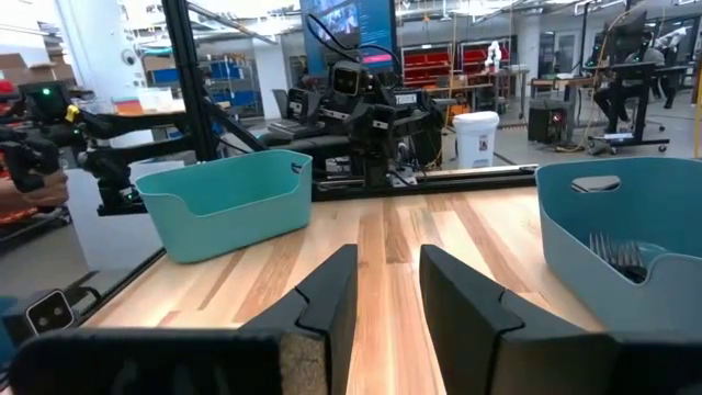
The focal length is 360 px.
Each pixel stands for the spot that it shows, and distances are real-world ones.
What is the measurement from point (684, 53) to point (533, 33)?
1.598m

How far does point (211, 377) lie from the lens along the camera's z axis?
35 millimetres

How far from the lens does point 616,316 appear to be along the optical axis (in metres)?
0.314

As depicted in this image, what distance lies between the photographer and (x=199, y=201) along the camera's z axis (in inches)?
27.09

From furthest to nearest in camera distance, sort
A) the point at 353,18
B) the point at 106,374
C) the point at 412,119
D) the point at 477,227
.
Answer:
the point at 353,18, the point at 412,119, the point at 477,227, the point at 106,374

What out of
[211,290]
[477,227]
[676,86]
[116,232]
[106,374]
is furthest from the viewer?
[676,86]

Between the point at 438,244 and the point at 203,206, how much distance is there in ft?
1.494

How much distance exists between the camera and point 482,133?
3.174 meters

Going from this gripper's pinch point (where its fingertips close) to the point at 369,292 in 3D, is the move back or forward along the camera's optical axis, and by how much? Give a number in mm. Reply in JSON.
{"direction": "forward", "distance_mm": 316}

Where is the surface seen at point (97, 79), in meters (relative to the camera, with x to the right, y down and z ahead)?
(-2.681, -1.243, 3.645)

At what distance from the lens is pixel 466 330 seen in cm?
7.1

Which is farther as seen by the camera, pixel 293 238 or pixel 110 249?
pixel 110 249

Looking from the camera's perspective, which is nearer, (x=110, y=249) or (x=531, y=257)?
(x=531, y=257)

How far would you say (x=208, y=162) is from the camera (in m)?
0.692

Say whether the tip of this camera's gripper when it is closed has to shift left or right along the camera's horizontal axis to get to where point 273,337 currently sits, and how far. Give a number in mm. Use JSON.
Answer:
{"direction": "left", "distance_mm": 18}

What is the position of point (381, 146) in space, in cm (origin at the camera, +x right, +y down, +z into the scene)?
(5.1, -10.8, 72.4)

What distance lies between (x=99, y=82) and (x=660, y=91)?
5.925 m

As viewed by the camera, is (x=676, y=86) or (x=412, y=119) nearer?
(x=412, y=119)

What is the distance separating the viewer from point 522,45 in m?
4.625

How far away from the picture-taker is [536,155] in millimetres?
3699

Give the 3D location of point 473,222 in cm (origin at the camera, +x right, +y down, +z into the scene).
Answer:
(19.3, 3.7, 58.6)

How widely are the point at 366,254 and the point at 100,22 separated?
4.342 m

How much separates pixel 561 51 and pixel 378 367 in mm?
5407

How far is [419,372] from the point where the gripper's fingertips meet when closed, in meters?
0.235

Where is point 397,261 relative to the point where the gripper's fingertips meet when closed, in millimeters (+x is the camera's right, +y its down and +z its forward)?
(47, 67, 380)

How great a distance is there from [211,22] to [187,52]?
433.6 centimetres

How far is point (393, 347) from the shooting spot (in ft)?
1.097
